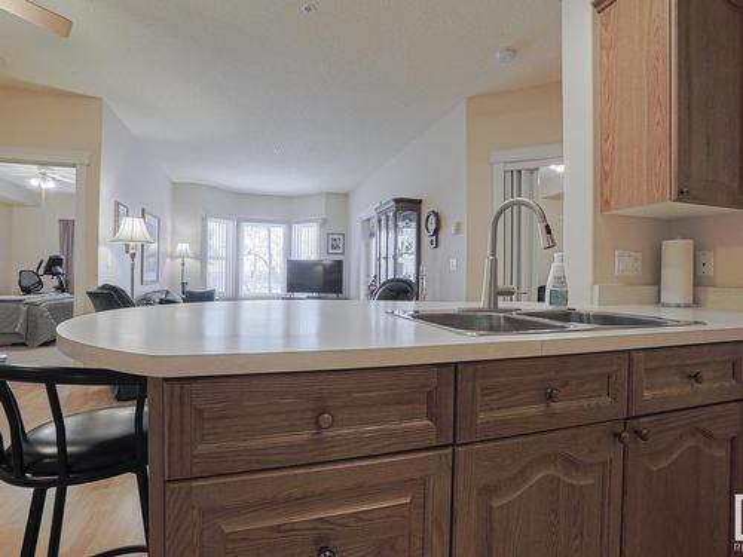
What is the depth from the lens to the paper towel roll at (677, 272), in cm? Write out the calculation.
Opposite edges: (677, 238), (677, 306)
Physical size across the line of sight ~ 28.6 cm
Apparent size = 306 - 238 = 68 px
Focal length ~ 430 px
Distance from the camera = focal length * physical size / apparent size = 430 * 28.6 / 68 = 180.9 cm
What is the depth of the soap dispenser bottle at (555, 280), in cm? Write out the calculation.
Opposite edges: (557, 252), (557, 307)
Physical size across the line of sight ~ 21.2 cm
Apparent size = 307 - 252 = 55 px
Distance from the camera = focal length * physical size / apparent size = 430 * 21.2 / 55 = 165.7 cm
